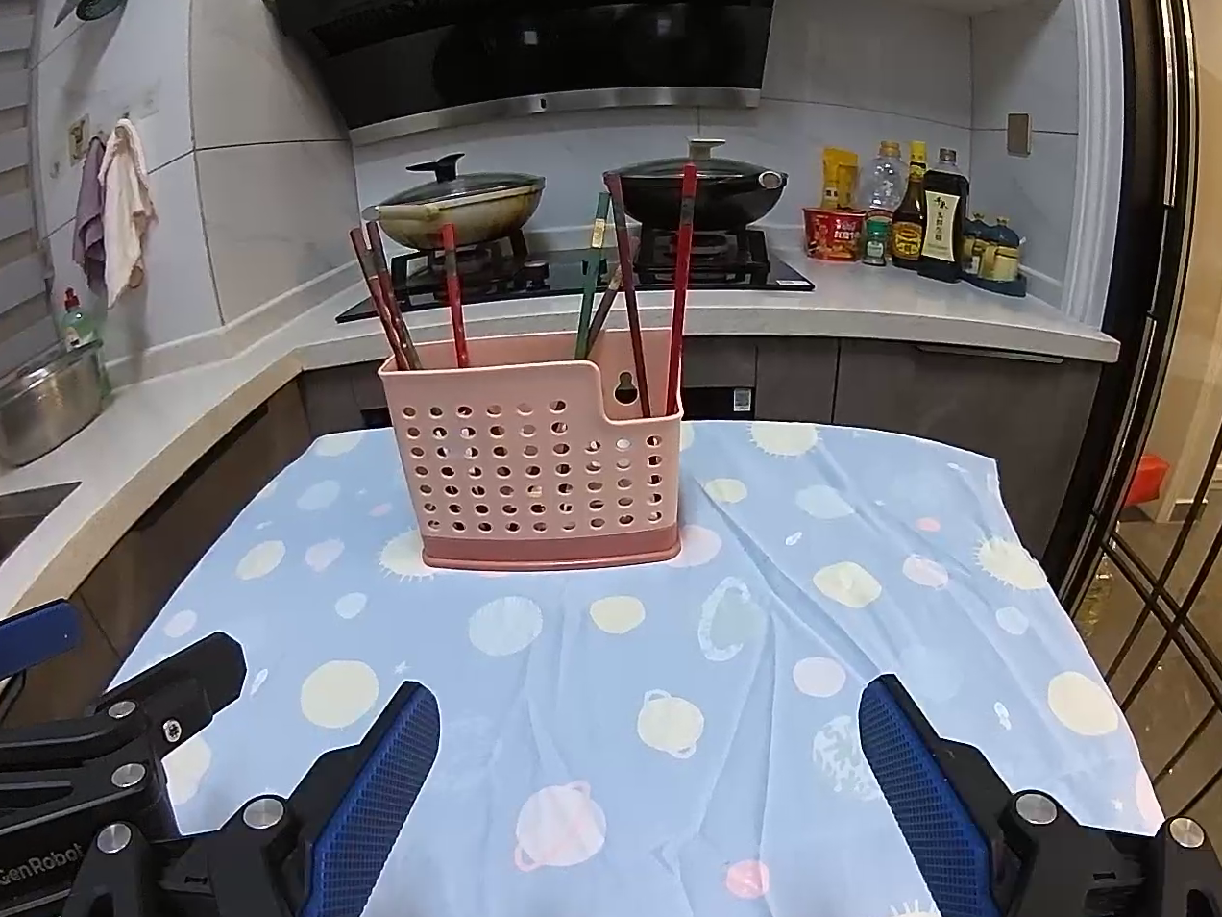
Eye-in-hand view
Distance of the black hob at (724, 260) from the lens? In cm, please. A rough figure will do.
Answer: 95 centimeters
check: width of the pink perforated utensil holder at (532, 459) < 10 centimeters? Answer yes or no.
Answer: no
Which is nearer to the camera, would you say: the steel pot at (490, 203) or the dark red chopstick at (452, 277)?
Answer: the dark red chopstick
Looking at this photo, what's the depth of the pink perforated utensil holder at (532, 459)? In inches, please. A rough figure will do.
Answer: 14 inches
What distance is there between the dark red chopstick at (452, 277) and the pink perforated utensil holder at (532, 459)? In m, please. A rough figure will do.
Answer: 0.14 meters
